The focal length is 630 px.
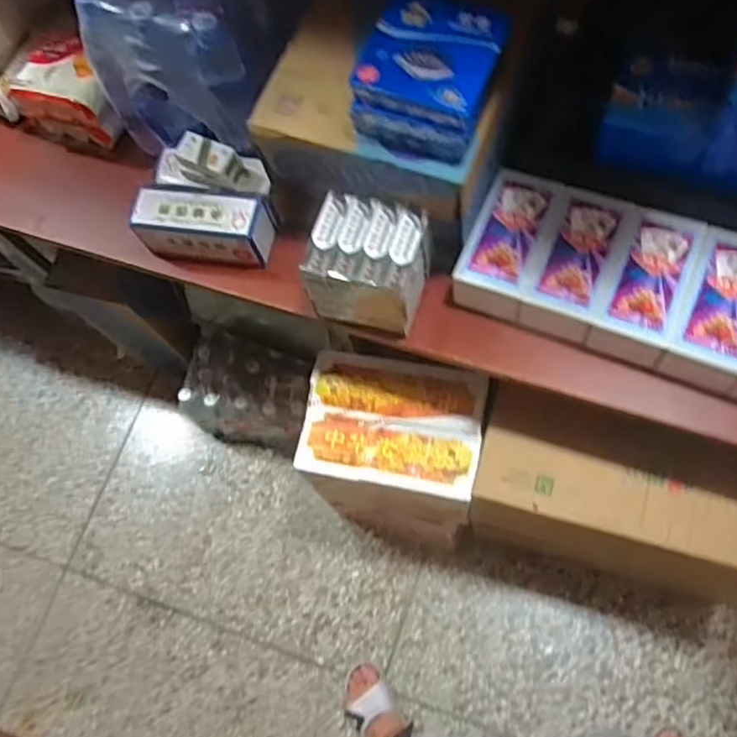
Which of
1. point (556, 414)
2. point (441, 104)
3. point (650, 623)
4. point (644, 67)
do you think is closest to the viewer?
point (441, 104)

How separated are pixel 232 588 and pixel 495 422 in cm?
83.9

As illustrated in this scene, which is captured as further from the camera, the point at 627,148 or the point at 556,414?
the point at 556,414

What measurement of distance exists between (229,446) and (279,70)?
1003 millimetres

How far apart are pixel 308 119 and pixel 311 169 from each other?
61mm

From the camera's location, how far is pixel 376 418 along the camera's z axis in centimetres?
108.7

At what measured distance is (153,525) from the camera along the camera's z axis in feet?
5.194

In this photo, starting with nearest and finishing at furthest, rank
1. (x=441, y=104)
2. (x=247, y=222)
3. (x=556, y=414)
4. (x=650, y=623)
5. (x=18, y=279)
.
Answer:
(x=441, y=104) < (x=247, y=222) < (x=556, y=414) < (x=650, y=623) < (x=18, y=279)

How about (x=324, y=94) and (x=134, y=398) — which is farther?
(x=134, y=398)

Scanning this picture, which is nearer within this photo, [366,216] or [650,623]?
[366,216]

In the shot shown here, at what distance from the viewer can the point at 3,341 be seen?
178.5cm

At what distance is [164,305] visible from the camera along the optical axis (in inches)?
55.97

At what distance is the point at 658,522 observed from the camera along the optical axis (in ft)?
3.140

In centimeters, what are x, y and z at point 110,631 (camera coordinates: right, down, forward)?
(-63.6, 65.2, 150.4)

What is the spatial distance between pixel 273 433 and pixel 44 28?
0.845 metres

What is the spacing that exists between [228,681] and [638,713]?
94.4 cm

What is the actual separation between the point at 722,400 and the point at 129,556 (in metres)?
1.388

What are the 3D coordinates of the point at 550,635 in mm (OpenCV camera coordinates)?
(425, 624, 1383)

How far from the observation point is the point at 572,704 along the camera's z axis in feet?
4.312

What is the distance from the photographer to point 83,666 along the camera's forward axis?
4.813 ft

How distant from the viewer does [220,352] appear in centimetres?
150.7

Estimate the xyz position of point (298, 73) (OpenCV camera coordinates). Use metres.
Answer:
(-0.090, -0.379, 0.877)

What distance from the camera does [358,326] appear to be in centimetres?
93.3
